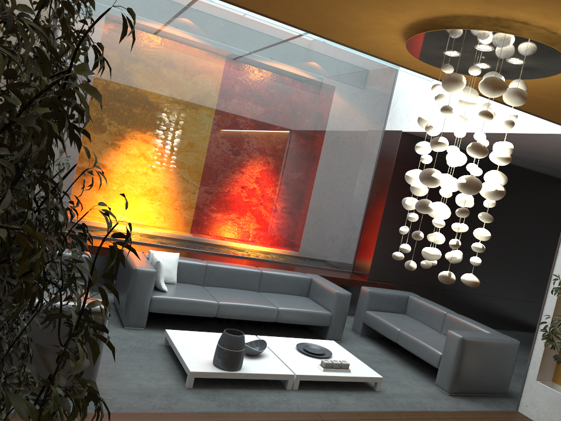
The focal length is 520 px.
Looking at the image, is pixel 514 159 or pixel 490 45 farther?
pixel 514 159

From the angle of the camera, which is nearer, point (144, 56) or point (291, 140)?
point (144, 56)

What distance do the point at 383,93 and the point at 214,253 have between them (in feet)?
12.2

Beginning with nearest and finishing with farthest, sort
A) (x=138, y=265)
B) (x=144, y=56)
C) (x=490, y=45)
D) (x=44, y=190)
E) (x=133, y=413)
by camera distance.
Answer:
1. (x=44, y=190)
2. (x=490, y=45)
3. (x=133, y=413)
4. (x=138, y=265)
5. (x=144, y=56)

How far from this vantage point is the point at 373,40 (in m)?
3.74

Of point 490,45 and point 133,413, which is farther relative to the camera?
point 133,413

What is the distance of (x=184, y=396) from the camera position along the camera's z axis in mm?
4187

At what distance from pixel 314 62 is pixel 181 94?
211 centimetres

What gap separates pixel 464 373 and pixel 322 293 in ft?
6.53

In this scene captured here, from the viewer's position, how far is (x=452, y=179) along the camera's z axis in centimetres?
345

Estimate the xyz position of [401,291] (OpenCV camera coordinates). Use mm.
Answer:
(1740, 1163, 7393)

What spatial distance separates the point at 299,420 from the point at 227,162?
13.7ft

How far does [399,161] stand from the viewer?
26.6ft

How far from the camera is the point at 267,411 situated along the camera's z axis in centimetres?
424

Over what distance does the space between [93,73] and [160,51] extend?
634 centimetres

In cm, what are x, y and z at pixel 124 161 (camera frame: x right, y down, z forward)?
(-206, -65, 688)

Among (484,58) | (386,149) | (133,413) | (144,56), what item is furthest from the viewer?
(386,149)

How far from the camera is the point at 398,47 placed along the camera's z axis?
3.78 meters

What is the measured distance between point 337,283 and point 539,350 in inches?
123

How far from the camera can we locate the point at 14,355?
3.66m

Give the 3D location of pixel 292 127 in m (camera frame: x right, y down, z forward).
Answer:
(0.18, -1.26, 7.80)

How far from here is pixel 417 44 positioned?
11.1 ft

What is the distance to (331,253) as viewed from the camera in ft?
27.6
